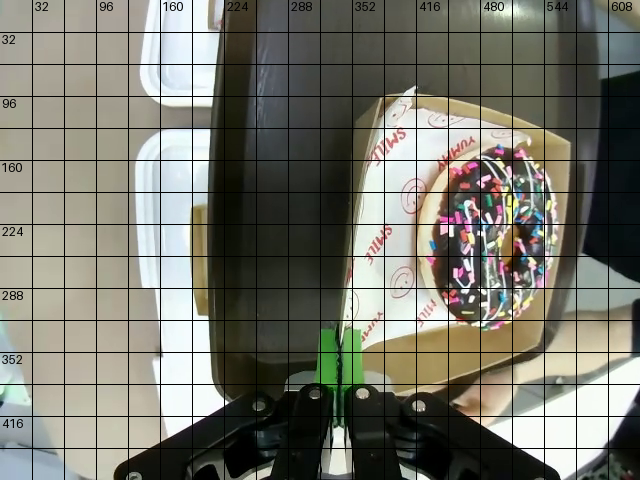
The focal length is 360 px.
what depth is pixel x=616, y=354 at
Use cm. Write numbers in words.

thirty-four centimetres

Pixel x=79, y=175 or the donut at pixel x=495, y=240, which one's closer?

the donut at pixel x=495, y=240

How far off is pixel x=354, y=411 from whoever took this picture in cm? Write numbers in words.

nine centimetres

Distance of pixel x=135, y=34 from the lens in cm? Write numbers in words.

thirty-two centimetres

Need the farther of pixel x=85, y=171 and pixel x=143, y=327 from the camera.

pixel x=143, y=327

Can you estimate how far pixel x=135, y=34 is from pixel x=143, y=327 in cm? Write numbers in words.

thirty-six centimetres

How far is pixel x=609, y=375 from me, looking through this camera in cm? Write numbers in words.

eighty-eight centimetres

